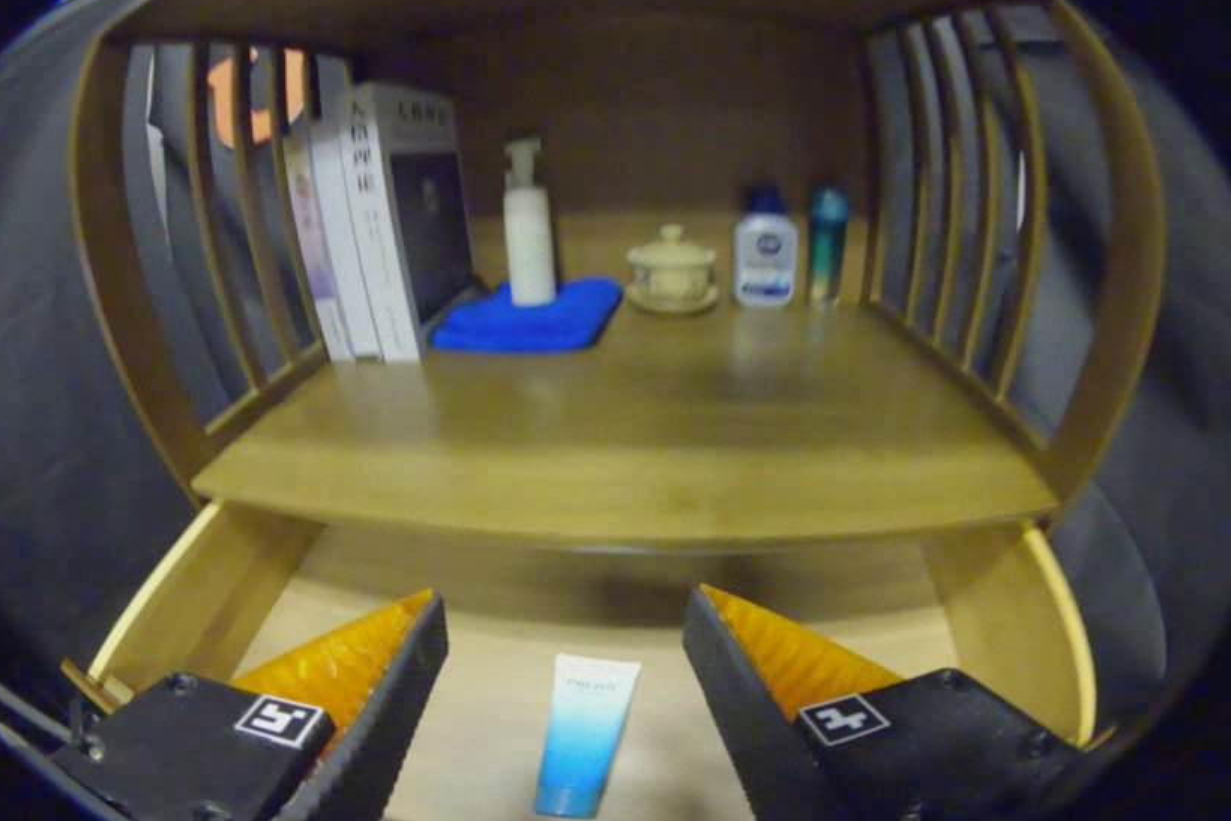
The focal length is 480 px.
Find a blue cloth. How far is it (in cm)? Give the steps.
Position in the image: (490, 329)
Opposite edges: (442, 324), (611, 311)
Size in pixels = sqrt((611 - 442)^2 + (324 - 311)^2) = 169 px
True size ≈ 14.5 cm
Distance from the camera = focal length * true size / size in pixels = 480 * 14.5 / 169 = 41.2 cm
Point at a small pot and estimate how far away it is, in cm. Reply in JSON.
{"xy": [670, 261], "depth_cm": 38.8}
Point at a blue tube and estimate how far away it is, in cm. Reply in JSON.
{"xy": [590, 682], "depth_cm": 23.8}
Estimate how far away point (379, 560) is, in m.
0.334
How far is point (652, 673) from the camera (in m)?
0.250
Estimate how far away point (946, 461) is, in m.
0.202
